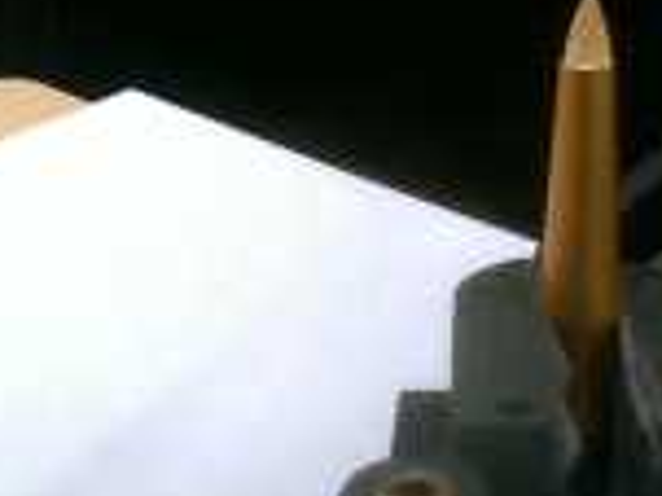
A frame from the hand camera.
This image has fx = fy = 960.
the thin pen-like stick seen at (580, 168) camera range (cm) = 9.0
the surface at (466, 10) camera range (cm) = 108.9
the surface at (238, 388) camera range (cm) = 39.1
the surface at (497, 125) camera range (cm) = 112.6
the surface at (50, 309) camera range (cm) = 42.7
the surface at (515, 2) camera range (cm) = 105.0
